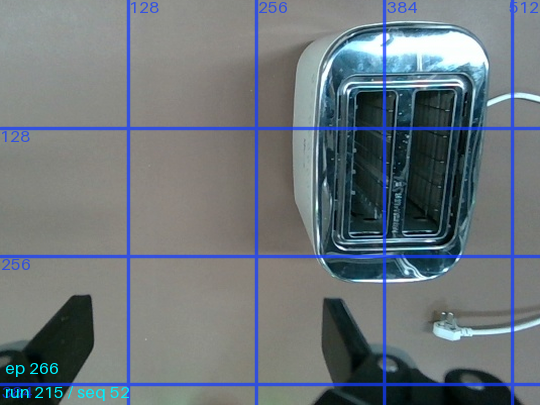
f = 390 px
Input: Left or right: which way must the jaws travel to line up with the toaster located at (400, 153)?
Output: Right.
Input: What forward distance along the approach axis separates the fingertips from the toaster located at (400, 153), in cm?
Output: 19.8 cm.
